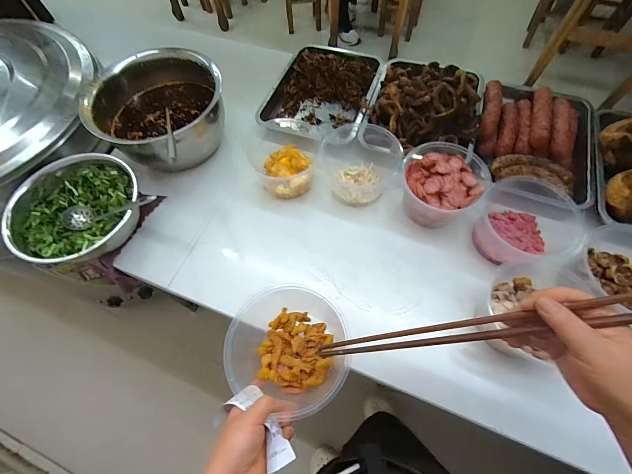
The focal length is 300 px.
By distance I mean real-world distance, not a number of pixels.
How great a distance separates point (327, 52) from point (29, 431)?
5.966ft

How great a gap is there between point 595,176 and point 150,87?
1085mm

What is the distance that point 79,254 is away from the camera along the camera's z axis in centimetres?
57.5

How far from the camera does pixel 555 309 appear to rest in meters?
0.272

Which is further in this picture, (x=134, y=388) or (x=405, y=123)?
(x=134, y=388)

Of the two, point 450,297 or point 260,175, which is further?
point 260,175

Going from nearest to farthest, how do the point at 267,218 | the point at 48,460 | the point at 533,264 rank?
the point at 533,264
the point at 267,218
the point at 48,460

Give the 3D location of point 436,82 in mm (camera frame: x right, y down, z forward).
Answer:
(273, -351, 676)

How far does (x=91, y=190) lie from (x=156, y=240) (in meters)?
0.194

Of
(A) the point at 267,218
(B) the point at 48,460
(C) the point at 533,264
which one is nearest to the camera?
(C) the point at 533,264

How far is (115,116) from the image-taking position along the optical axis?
73.0cm

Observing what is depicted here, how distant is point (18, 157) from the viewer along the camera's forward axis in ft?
2.219

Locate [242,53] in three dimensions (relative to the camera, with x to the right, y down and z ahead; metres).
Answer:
(-0.261, -0.647, 1.055)

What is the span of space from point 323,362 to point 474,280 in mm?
343

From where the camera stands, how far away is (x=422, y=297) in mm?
582

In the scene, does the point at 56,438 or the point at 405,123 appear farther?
the point at 56,438

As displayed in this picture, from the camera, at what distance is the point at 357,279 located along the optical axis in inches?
24.30

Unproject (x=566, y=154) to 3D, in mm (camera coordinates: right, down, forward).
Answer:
(572, -189, 675)

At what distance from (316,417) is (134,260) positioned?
34.19 inches

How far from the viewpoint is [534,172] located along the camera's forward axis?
2.091 ft

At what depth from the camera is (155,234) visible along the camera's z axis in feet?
2.228

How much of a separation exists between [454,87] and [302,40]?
2.209 m

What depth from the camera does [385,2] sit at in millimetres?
2091
